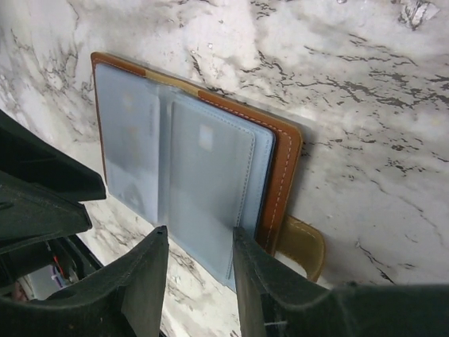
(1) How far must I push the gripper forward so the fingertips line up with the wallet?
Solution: 3 cm
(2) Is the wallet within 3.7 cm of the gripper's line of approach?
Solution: yes
